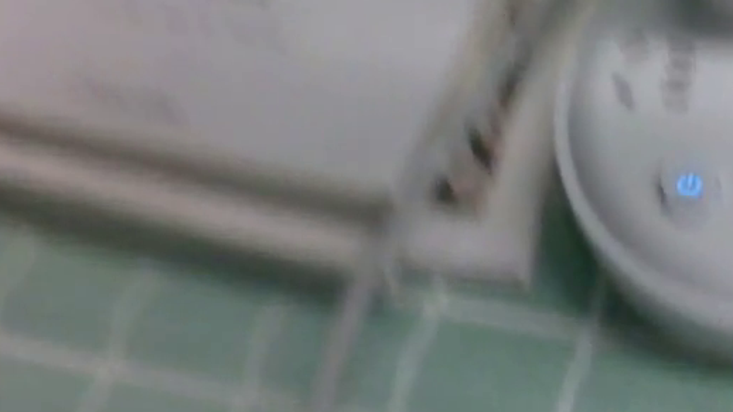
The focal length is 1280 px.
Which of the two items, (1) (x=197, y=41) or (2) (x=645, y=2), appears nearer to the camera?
(2) (x=645, y=2)

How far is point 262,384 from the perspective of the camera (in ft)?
1.255

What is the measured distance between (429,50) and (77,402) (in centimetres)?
14.7

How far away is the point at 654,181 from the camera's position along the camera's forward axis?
1.097 ft

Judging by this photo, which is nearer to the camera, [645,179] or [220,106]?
[645,179]

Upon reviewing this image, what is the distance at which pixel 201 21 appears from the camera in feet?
1.326

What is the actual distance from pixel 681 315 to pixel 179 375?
0.153 m

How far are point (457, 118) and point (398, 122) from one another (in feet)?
0.055

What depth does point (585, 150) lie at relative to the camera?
34.8cm

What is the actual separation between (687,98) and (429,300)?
9.5cm

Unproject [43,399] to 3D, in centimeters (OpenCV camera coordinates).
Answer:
(-9.4, 5.7, 40.6)

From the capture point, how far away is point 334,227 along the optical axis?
1.212 ft

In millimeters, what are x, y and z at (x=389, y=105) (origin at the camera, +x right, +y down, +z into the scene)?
(6, -28, 366)

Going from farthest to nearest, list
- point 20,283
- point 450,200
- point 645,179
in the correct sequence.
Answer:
point 20,283 > point 450,200 > point 645,179

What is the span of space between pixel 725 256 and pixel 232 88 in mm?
155

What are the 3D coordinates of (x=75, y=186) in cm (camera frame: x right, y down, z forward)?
(-8.6, -0.6, 40.9)

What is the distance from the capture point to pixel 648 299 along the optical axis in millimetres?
332

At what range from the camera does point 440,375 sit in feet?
1.194

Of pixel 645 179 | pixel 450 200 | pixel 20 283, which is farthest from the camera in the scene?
pixel 20 283

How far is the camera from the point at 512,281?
1.207 ft

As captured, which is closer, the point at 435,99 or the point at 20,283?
the point at 435,99

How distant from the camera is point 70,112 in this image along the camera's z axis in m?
0.408

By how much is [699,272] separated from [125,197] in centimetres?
17.6
